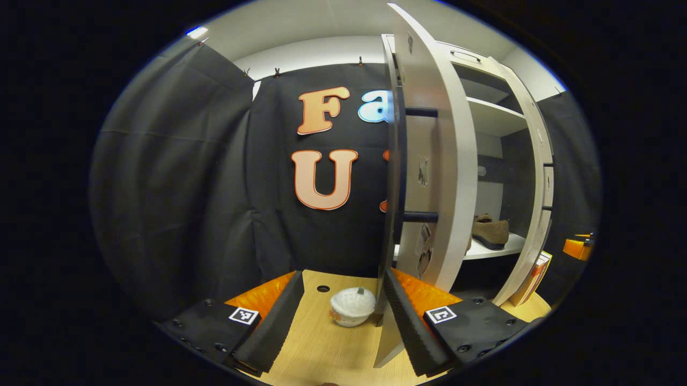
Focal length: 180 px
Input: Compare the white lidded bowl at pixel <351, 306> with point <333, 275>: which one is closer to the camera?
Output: the white lidded bowl at pixel <351, 306>
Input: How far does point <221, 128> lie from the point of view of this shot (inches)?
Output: 26.4 in
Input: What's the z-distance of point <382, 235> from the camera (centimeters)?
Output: 84.6 cm
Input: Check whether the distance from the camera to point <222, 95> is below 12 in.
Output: no
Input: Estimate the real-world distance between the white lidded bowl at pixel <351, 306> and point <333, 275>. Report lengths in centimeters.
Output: 43.5 cm
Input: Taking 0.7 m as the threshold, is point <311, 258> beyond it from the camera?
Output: yes
